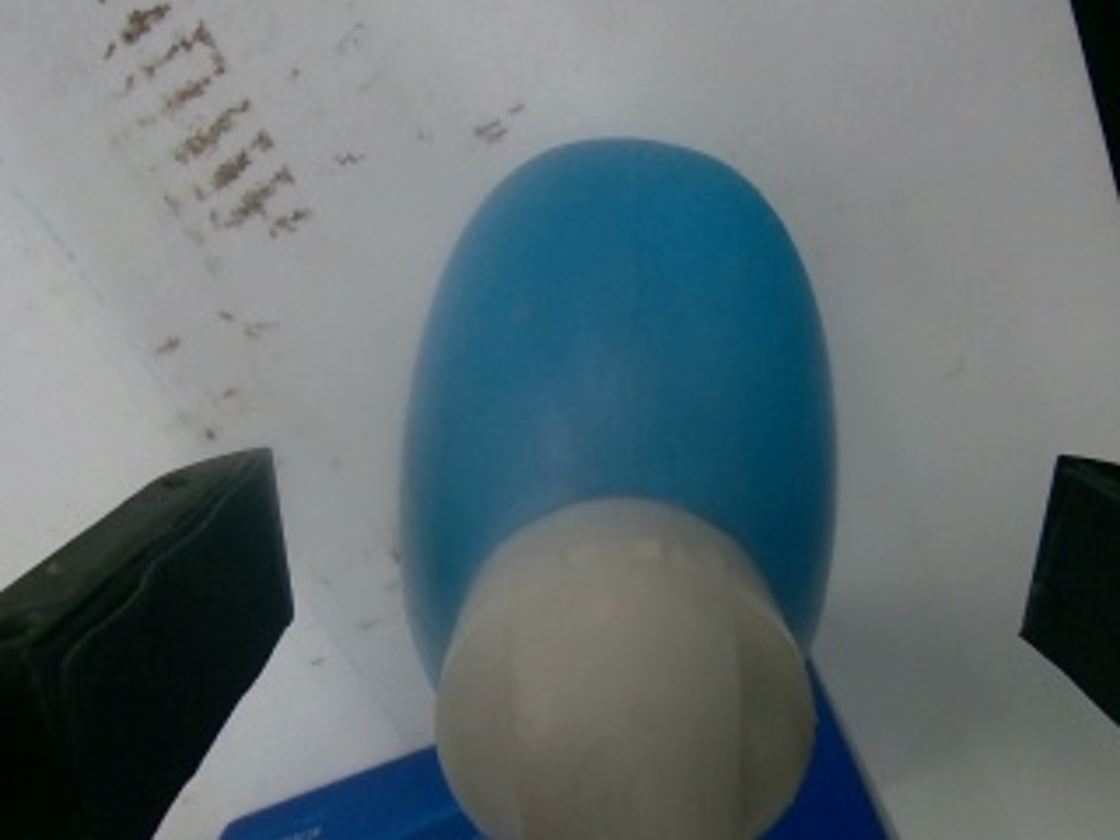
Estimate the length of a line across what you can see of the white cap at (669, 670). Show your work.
Physical span ≈ 3.0 cm
Endpoints: (446, 670), (803, 670)
Apparent span = 803 - 446 = 357 px
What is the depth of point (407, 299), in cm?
24.0
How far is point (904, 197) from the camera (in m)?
0.227
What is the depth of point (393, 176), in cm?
22.8
